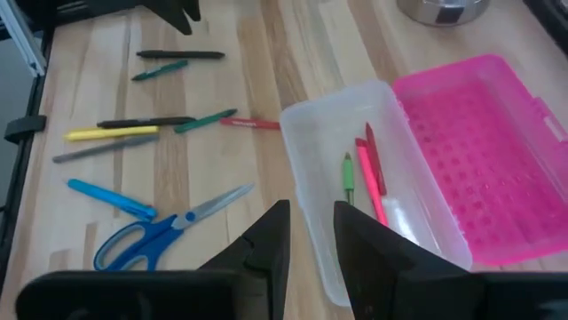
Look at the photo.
I want to add a text label beside the yellow pencil at (83, 133) on its side facing the gripper. Should it go to the left or right of the yellow pencil at (83, 133)?
right

Which direction would be a mistaken instruction for sliding from the yellow pencil at (83, 133) over to the green pen at (204, 121) in this image, right or left?
left

If you sort the green pen at (204, 121) and the pink pen at (361, 143) by x ascending, which is at index 0, the pink pen at (361, 143) or the green pen at (204, 121)?
the green pen

With pixel columns counted from the left edge, is the centre column minus the dark pen at (172, 120)'s column positive or negative?
positive

If the picture were rotated 90 degrees to the left, would the dark pen at (172, 120) sit above or below the pink pen at (361, 143)?
below

